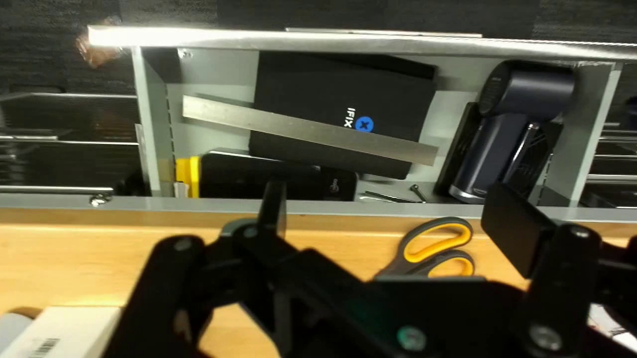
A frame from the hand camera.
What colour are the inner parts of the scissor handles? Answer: The inner parts of the scissor handles are yellow-orange.
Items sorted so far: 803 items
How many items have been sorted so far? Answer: 803 items
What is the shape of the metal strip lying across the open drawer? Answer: The metal strip is long, straight and narrow.
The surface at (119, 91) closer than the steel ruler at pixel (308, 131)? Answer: no
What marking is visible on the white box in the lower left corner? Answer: The white box bears a printed barcode.
